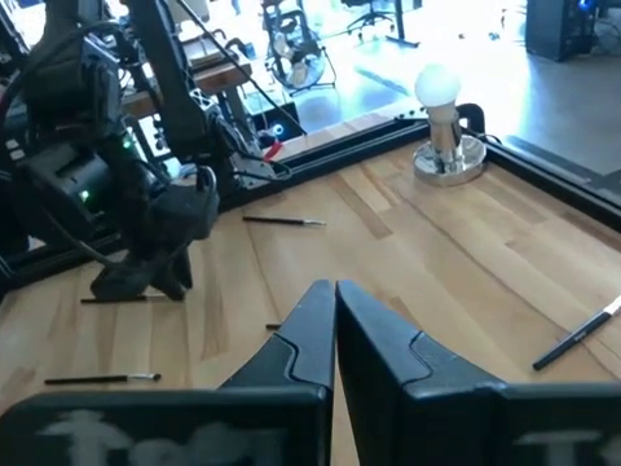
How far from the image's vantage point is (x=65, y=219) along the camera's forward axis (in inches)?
13.11

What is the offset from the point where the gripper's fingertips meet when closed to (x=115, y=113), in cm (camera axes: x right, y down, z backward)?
(-18.2, -12.5, -26.2)

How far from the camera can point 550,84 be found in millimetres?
2809

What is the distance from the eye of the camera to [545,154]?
84.94 inches

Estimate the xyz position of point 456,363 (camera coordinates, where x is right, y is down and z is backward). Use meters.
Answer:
(0.022, 0.020, -0.066)

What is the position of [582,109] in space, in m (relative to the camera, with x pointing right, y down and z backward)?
(1.572, -0.713, -2.447)

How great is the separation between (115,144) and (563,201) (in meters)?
0.484

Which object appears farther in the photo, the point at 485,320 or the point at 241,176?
the point at 241,176

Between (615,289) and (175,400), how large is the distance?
44.3cm

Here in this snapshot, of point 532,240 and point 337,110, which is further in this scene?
point 337,110

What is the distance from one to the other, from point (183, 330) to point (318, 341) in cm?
42.7

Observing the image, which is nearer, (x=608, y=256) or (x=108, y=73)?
(x=108, y=73)

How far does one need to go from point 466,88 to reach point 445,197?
9.542ft

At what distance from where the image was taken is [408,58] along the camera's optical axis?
3.918 meters

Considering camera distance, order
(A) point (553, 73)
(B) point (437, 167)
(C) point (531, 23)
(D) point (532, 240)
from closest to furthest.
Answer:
(D) point (532, 240) → (B) point (437, 167) → (A) point (553, 73) → (C) point (531, 23)

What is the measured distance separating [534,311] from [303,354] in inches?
14.67

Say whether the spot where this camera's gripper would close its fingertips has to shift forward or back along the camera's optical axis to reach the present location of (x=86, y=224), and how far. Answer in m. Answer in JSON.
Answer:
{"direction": "forward", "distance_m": 0.229}

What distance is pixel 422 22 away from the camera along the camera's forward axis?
14.810 ft

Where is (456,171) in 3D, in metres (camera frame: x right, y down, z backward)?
(0.193, -0.082, -0.564)

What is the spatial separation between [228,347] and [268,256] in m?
0.143

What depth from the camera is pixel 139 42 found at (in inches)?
20.45

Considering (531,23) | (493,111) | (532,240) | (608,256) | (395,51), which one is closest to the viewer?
(608,256)

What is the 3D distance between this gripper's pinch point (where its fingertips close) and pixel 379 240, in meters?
0.409

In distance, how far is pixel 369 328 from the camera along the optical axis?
0.077 metres

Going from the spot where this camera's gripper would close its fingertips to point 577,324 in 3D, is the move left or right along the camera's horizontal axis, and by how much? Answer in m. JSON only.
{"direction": "right", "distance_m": 0.216}

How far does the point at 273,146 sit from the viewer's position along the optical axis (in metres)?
0.763

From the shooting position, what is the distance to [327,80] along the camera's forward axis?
388.2 centimetres
